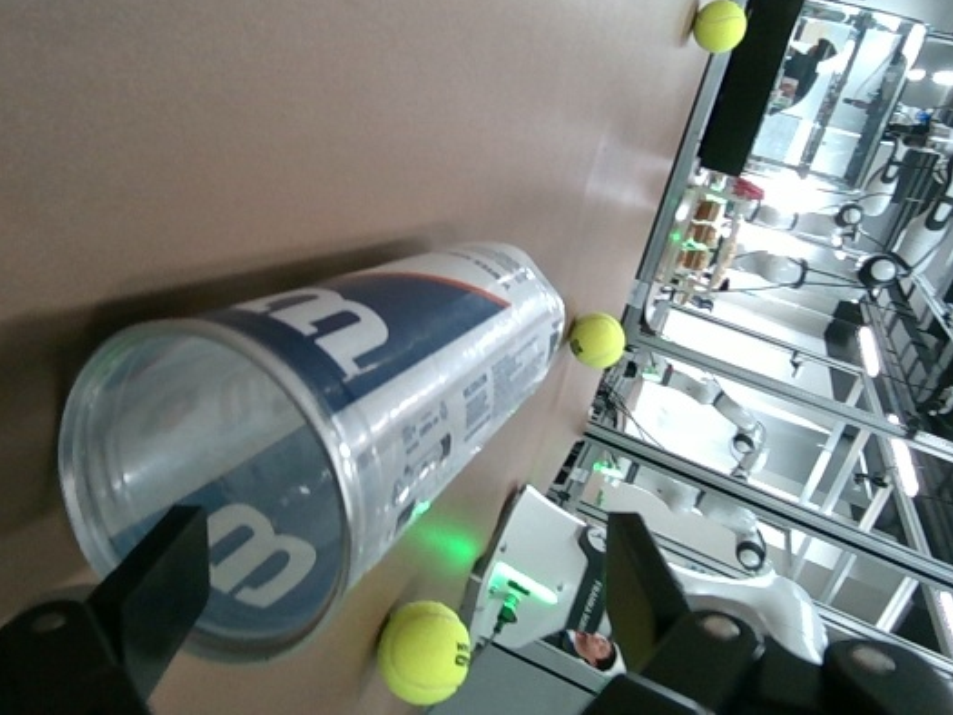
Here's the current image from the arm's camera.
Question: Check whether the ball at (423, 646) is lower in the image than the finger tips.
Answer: yes

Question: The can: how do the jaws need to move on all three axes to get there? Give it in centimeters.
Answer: 1.8 cm left / 3.9 cm up / 2.1 cm back

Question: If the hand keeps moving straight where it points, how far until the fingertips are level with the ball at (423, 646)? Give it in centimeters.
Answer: 29.8 cm

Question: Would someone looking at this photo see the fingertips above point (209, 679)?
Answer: yes

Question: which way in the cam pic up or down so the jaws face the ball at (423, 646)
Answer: down

